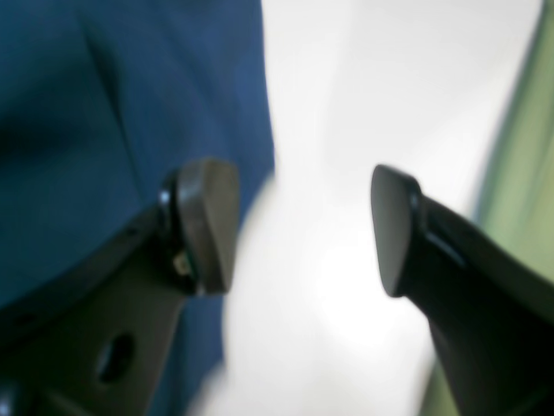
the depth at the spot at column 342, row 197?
Approx. 24.3 cm.
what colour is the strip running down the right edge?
pale green
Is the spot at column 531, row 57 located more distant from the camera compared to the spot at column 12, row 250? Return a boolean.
True
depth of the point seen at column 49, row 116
Approx. 20.6 cm.
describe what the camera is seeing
A blurry close-up of two dark gripper fingers over a white surface, with dark blue fabric on the left and something pale green along the right edge.
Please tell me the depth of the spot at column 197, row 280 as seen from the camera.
Approx. 9.3 cm.
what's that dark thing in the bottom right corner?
a gripper finger
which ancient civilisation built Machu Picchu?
the Inca
